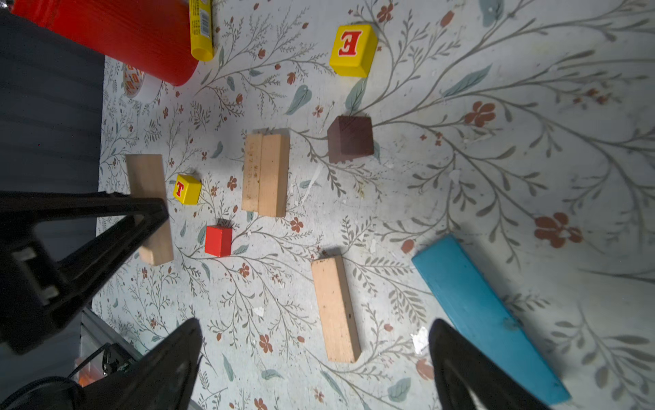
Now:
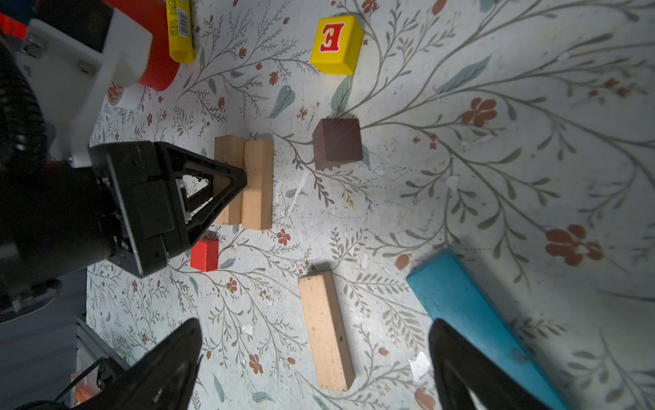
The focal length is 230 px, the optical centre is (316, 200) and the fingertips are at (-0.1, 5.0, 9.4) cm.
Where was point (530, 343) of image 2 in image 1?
[519, 315]
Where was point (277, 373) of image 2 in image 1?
[287, 351]
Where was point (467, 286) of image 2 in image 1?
[466, 265]
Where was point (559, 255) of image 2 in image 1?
[545, 239]
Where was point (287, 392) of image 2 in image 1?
[296, 368]
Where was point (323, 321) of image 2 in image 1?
[334, 300]
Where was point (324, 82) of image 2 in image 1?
[340, 83]
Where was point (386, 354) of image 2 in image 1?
[390, 329]
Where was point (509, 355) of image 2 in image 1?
[501, 323]
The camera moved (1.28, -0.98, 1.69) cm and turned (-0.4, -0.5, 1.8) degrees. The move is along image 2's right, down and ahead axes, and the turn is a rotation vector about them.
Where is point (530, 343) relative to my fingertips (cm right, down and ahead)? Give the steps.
Match in image 1: (519, 315)
Lens distortion: small
Without the rotation = (519, 315) rotated by (0.4, 0.5, -1.8) degrees = (525, 307)
Shift in y = 307 - 343 = -36 px
Pixels from centre = 307 - 200 = 107 px
Depth = (focal length · move down - pixels from centre · move ahead) / shift = (230 · (-0.98) - 107 · 1.69) / (-36) = (-225.4 - 180.83) / (-36) = -406.23 / (-36) = 11.3 cm
Right of the camera ≈ 10.6 cm
Down from the camera ≈ 6.6 cm
Offset = (right, down, depth) - fingertips = (10.6, 6.6, 11.3) - (-0.1, 5.0, 9.4) = (10.7, 1.6, 1.9) cm
Between the fingers? no
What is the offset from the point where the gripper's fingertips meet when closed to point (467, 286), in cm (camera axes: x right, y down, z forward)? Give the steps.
Match in image 1: (466, 265)
Lens distortion: small
Without the rotation = (466, 265) rotated by (0.4, 0.5, -1.8) degrees = (471, 259)
Shift in y = 259 - 286 = -27 px
Pixels from centre = 259 - 200 = 59 px
Depth = (focal length · move down - pixels from centre · move ahead) / shift = (230 · (-0.98) - 59 · 1.69) / (-27) = (-225.4 - 99.71) / (-27) = -325.11 / (-27) = 12.0 cm
Right of the camera ≈ 7.9 cm
Down from the camera ≈ 4.2 cm
Offset = (right, down, depth) - fingertips = (7.9, 4.2, 12.0) - (-0.1, 5.0, 9.4) = (8.0, -0.8, 2.6) cm
Between the fingers? no
